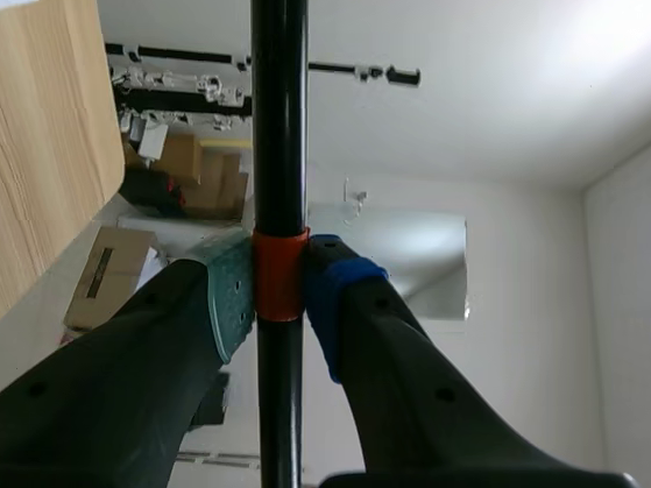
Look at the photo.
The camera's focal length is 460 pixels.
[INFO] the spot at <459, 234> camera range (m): 2.53
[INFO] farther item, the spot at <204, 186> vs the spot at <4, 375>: spot at <204, 186>
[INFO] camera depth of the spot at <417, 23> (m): 1.47
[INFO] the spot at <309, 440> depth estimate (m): 2.19
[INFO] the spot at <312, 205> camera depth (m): 2.58
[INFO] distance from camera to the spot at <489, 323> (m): 2.41
